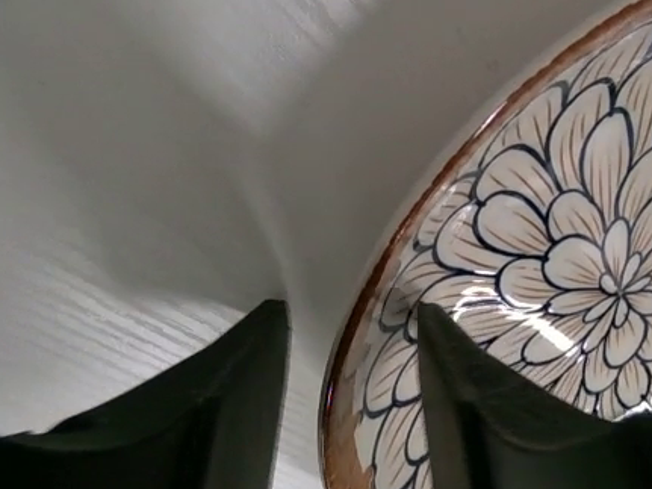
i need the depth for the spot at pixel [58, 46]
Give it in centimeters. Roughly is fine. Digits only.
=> 11
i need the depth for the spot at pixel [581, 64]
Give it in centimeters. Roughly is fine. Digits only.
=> 12
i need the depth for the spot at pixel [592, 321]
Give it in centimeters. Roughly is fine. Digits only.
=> 18
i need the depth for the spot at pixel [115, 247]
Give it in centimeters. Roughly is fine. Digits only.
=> 13
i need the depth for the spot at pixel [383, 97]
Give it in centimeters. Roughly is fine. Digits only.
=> 13
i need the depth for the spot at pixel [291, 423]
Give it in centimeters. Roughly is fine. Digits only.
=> 17
